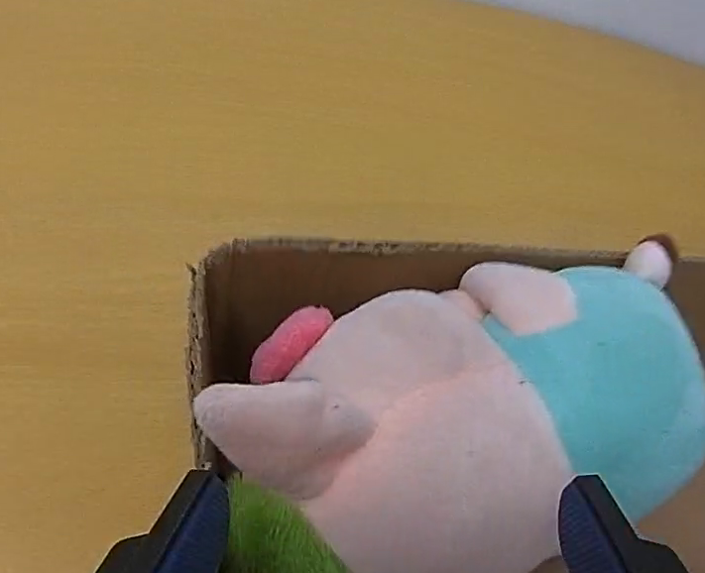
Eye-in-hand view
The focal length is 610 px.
Depth comparison of the pink-and-teal plush pig located at column 457, row 415 and pixel column 95, row 387: the farther is pixel column 95, row 387.
Pixel column 682, row 515 lies at roughly 0.230 m from the camera.
Pixel column 249, row 193 has a depth from the camera of 0.320 m.
Pixel column 95, row 387 and the pink-and-teal plush pig located at column 457, row 415 are 0.155 m apart.
From the lens, pixel column 230, row 163 is about 0.334 m away.
The camera is separated from pixel column 271, row 443 by 0.125 m.
The range from the camera to pixel column 246, row 206 is 0.313 m.
Pixel column 284, row 502 has a depth from the camera of 0.133 m.
